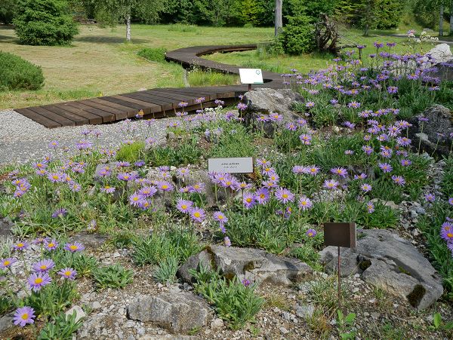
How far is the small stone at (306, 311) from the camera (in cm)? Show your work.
Endpoints: (295, 311), (313, 311)
Real size ≈ 10.9 cm
Size in pixels = 313 − 295 = 18 px
Focal length ≈ 430 px
Depth = focal length × real size ÷ size in pixels = 430 × 10.9 ÷ 18 = 260.4 cm
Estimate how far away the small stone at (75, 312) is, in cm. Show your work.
Endpoints: (66, 317), (81, 307)
Real size ≈ 10.3 cm
Size in pixels = √((81 − 66)² + (317 − 307)²) = 18 px
Depth = focal length × real size ÷ size in pixels = 430 × 10.3 ÷ 18 = 246.1 cm
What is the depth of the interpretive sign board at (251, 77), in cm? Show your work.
Endpoints: (239, 76), (262, 76)
Real size ≈ 32.1 cm
Size in pixels = 262 − 239 = 23 px
Depth = focal length × real size ÷ size in pixels = 430 × 32.1 ÷ 23 = 600.1 cm
